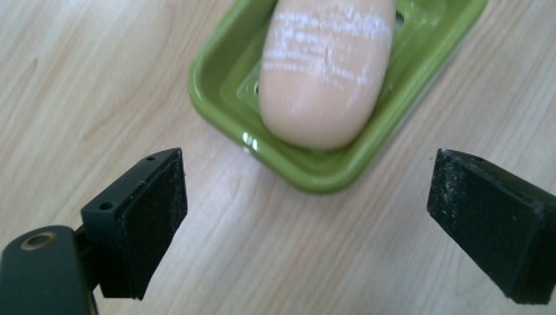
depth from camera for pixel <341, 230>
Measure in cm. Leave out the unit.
15.6
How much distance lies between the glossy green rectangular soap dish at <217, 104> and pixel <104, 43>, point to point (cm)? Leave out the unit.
10.2
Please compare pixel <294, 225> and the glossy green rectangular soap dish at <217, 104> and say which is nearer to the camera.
glossy green rectangular soap dish at <217, 104>
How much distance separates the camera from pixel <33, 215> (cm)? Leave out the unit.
17.6
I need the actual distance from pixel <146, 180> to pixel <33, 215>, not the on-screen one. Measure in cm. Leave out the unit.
15.8
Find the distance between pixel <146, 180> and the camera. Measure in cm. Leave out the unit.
7.5
